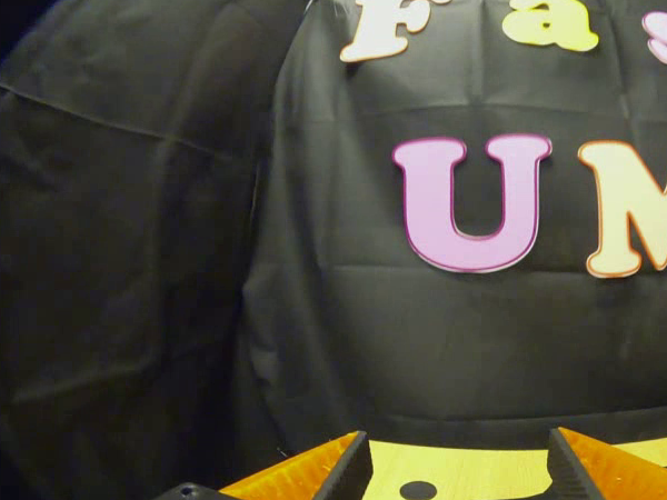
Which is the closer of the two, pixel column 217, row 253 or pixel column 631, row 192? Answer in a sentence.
Pixel column 631, row 192 is nearer the lens.

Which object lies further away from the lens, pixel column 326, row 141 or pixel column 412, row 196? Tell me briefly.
Farther: pixel column 326, row 141

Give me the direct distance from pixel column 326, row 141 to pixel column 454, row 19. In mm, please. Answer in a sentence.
I'd say 467 millimeters.

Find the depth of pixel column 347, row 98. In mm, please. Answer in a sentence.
I'd estimate 780 millimeters.

